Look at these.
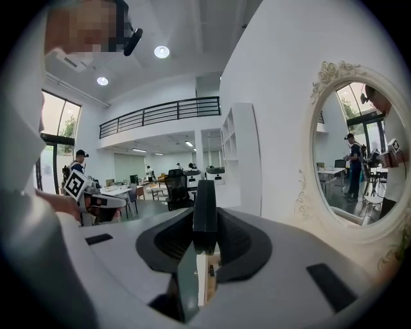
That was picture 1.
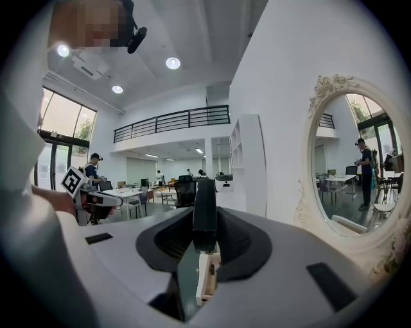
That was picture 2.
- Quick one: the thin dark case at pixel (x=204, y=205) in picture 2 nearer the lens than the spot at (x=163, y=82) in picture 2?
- yes
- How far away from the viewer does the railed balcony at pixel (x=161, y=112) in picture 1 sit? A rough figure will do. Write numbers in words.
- three hundred fifty centimetres
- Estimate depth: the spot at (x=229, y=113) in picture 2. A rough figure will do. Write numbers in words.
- three hundred fifty-four centimetres
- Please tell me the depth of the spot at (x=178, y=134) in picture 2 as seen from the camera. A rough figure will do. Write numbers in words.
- three hundred sixty centimetres
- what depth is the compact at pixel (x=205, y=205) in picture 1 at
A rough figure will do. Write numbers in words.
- nine centimetres
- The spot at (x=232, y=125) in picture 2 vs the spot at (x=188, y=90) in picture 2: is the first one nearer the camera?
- yes
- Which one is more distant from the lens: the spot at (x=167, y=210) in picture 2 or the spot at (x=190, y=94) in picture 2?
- the spot at (x=190, y=94) in picture 2
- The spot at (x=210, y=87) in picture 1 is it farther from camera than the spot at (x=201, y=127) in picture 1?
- yes
